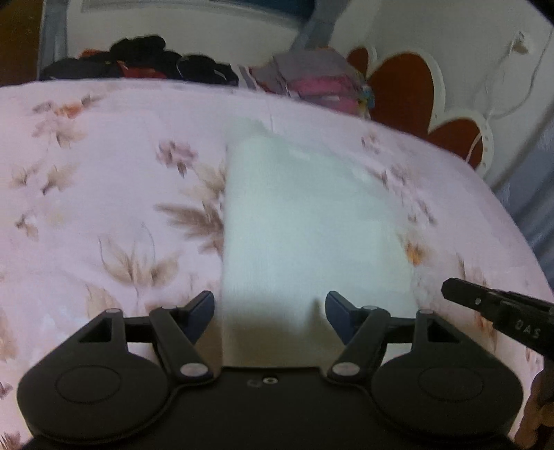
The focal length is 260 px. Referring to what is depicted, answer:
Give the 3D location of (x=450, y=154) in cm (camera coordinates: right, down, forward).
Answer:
(66.2, -29.4, 74.8)

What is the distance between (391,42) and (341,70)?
20.95 inches

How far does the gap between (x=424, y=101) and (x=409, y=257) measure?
1.230m

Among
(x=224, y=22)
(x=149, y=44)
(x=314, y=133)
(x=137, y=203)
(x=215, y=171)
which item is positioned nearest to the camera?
(x=137, y=203)

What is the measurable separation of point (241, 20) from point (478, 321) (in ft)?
6.439

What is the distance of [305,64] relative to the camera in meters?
1.294

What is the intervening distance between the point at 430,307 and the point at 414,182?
0.975ft

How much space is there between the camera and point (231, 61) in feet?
4.986

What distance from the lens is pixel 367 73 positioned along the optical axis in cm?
141.3

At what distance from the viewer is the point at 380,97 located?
1.341 metres

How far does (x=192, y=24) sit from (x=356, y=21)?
1.203 meters

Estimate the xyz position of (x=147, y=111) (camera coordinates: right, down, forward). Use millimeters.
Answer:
(-178, -175, 308)

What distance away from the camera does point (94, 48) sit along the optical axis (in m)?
1.075

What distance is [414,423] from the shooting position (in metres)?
0.037

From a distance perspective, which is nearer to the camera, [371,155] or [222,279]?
[222,279]

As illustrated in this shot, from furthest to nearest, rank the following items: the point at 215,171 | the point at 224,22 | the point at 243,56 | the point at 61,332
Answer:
the point at 243,56, the point at 224,22, the point at 215,171, the point at 61,332

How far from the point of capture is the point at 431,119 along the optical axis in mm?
1033

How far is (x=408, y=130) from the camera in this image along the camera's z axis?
118.4cm

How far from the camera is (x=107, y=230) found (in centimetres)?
18.0

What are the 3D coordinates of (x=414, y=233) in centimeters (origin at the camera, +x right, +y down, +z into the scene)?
(21.4, -0.2, 34.4)

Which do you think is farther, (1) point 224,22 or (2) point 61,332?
(1) point 224,22

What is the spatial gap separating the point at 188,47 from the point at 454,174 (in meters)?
1.731

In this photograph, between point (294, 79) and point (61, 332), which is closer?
point (61, 332)
